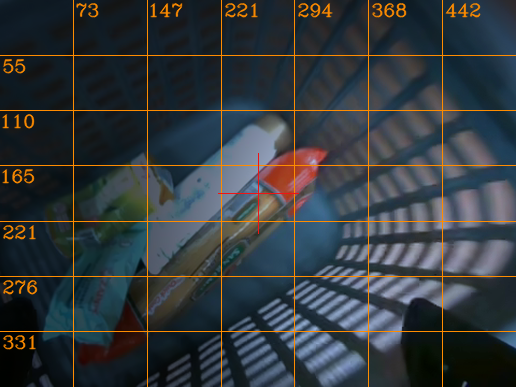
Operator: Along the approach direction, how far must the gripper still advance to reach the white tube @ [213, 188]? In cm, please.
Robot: 26.6 centimeters
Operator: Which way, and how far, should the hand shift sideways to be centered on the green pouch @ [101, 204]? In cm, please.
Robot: left: 11.8 centimeters
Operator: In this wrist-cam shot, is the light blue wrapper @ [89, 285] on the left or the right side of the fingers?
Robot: left
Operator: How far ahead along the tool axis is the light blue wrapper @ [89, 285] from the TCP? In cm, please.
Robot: 18.3 centimeters
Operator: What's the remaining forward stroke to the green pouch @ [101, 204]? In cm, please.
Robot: 25.4 centimeters
